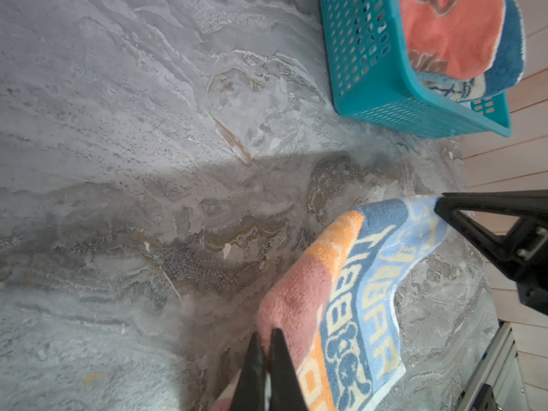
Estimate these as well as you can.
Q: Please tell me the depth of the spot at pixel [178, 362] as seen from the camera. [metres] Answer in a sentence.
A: Its depth is about 0.166 m.
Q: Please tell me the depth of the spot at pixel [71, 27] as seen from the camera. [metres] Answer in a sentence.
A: Its depth is about 0.159 m.
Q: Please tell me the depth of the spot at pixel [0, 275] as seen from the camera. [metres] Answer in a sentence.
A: Its depth is about 0.123 m.
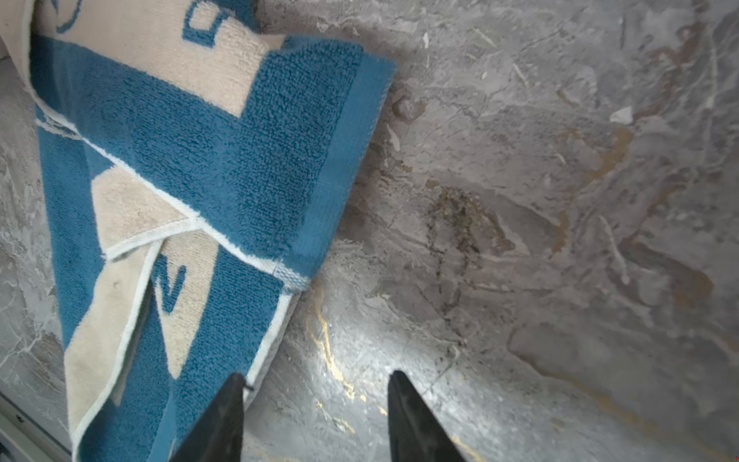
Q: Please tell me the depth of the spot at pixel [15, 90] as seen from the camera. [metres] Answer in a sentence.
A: Its depth is about 0.252 m.
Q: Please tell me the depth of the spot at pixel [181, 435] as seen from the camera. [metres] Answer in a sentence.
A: Its depth is about 0.146 m.
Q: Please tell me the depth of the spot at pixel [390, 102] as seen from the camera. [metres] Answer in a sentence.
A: Its depth is about 0.149 m.
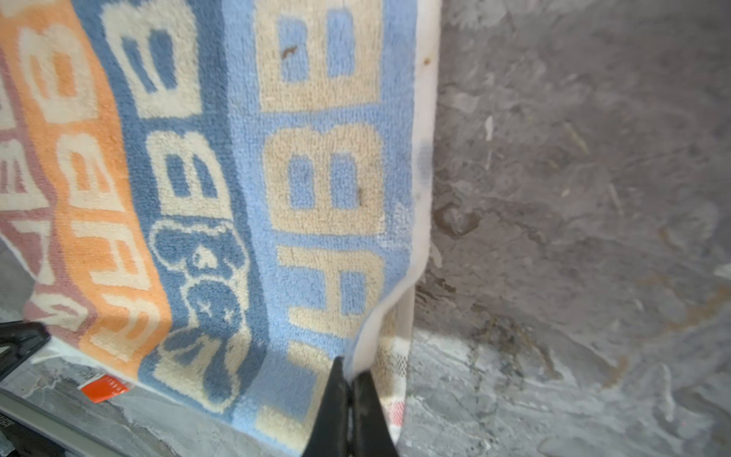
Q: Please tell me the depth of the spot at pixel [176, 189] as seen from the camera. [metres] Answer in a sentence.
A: Its depth is about 0.102 m.
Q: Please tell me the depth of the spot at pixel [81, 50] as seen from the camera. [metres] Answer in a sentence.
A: Its depth is about 0.095 m.
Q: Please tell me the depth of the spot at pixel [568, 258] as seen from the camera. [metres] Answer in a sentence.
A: Its depth is about 0.083 m.
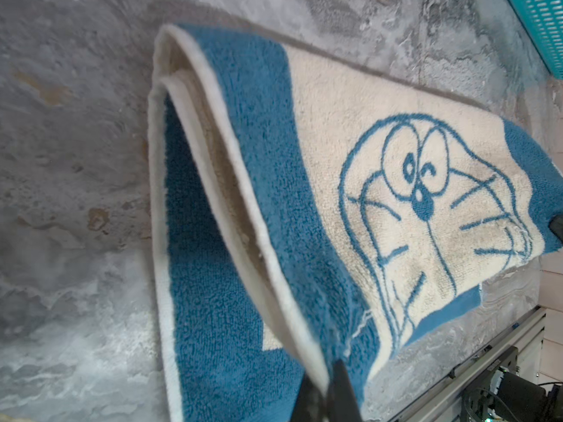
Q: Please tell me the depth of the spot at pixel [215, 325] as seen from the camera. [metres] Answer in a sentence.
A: Its depth is about 0.159 m.
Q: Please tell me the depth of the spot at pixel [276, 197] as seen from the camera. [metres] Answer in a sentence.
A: Its depth is about 0.123 m.
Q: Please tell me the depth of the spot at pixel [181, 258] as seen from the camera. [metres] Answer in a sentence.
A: Its depth is about 0.149 m.
